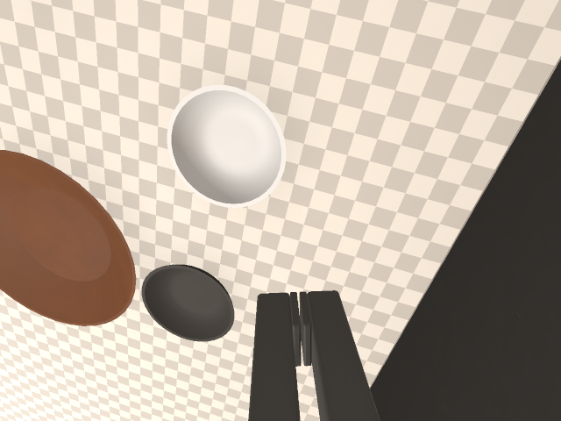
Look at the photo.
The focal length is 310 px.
i need the depth for pixel (556, 279)
(Unit: millimetres) Tell me briefly.
Around 537 mm.
Distance, the bowl located at (226, 146) to the plate located at (60, 246) (millimetres)? Tell me briefly.
Straight line: 201 mm.
Depth reading at the plate located at (60, 246) (millimetres)? Tell me briefly.
It's roughly 292 mm from the lens.
Give me the range from the camera to the bowl located at (226, 146). (Unit: millimetres) Tell me briefly.
Estimated at 217 mm.
Who's farther from the camera here, pixel (54, 326) or pixel (409, 50)? Tell me briefly.
Pixel (54, 326).
Length of the straight line joining pixel (556, 279) and pixel (409, 50) (millimetres)? Tell me briefly.
~581 mm
Depth ordering question: pixel (280, 30) in front of pixel (57, 88) relative to the camera? Answer yes or no.
yes
For pixel (178, 193) and pixel (26, 237), which is farther from the camera? Tell me briefly.
Pixel (26, 237) is farther.
